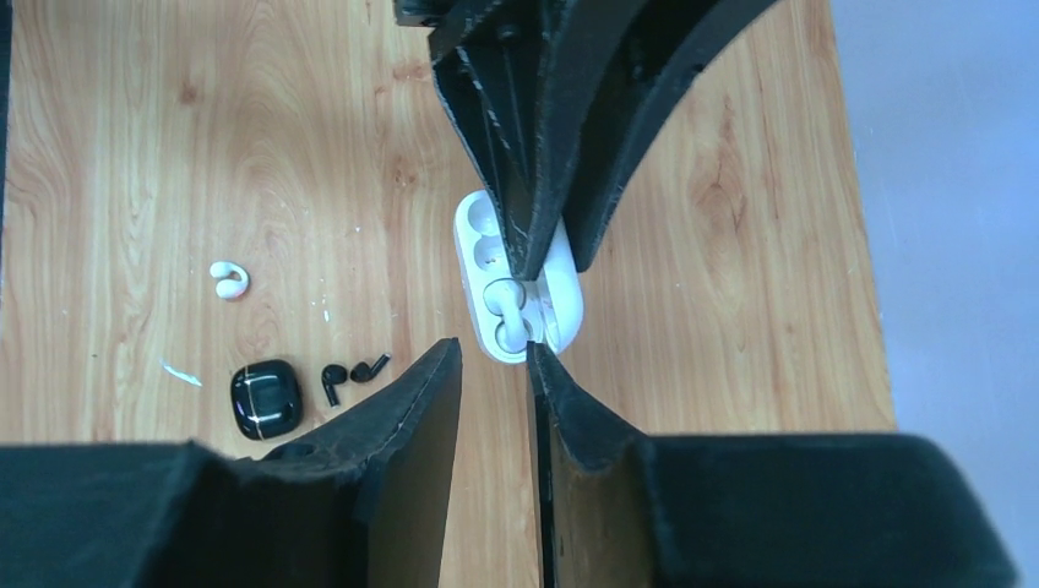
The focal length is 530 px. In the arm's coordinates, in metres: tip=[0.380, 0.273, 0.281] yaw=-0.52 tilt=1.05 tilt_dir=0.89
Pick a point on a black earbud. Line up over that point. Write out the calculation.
Black earbud: at (333, 374)
Where the gripper would land: (423, 366)
Error right in the image ~ -0.065 m
Error up in the image ~ -0.005 m
Image right, in the arm's axes = (cos(yaw), sin(yaw)) = (cos(-0.52), sin(-0.52)) = (0.868, -0.497)
Image up, in the arm's axes = (-sin(yaw), cos(yaw)) = (0.497, 0.868)
Move = error right * image right + error up * image up = -0.065 * (0.868, -0.497) + (-0.005) * (0.497, 0.868) = (-0.059, 0.028) m
New position = tip + move = (0.380, 0.273) + (-0.059, 0.028) = (0.321, 0.301) m
Length of the move = sqrt((-0.059)**2 + 0.028**2) = 0.065 m
Lined up before moving (within 0.02 m)? 0.065 >= 0.02, so no
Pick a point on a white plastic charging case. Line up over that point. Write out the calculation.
White plastic charging case: at (553, 303)
Where the gripper would land: (423, 366)
Error right in the image ~ 0.025 m
Error up in the image ~ 0.018 m
Image right, in the arm's axes = (cos(yaw), sin(yaw)) = (cos(-0.52), sin(-0.52)) = (0.868, -0.497)
Image up, in the arm's axes = (-sin(yaw), cos(yaw)) = (0.497, 0.868)
Move = error right * image right + error up * image up = 0.025 * (0.868, -0.497) + 0.018 * (0.497, 0.868) = (0.031, 0.003) m
New position = tip + move = (0.380, 0.273) + (0.031, 0.003) = (0.411, 0.276) m
Length of the move = sqrt(0.031**2 + 0.003**2) = 0.031 m
Lined up before moving (within 0.02 m)? 0.031 >= 0.02, so no
